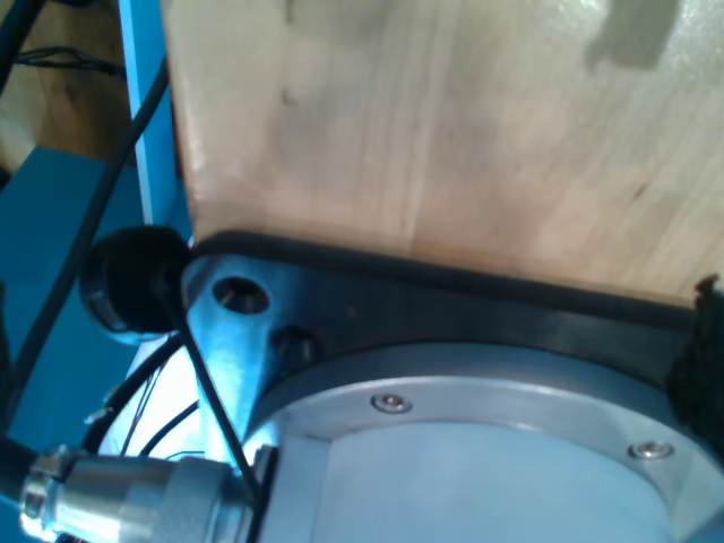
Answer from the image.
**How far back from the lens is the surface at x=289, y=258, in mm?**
Somewhere near 134 millimeters.

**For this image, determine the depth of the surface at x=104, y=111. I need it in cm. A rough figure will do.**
Roughly 116 centimeters from the viewpoint.

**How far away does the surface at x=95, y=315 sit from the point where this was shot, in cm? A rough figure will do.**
It's about 15 centimeters away.

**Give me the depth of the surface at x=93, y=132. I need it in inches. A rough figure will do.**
Roughly 47 inches from the viewpoint.

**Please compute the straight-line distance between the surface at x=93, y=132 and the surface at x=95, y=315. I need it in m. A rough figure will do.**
They're about 1.15 meters apart.

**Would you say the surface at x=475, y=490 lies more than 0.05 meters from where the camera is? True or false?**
True

